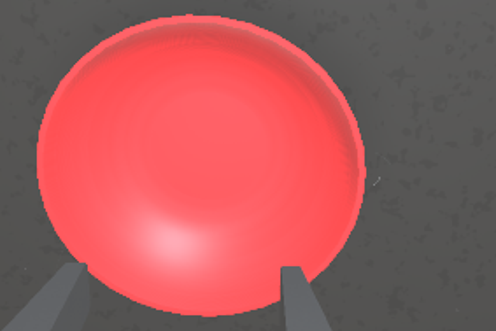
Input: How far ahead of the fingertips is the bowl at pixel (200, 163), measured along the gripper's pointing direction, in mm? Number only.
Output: 173
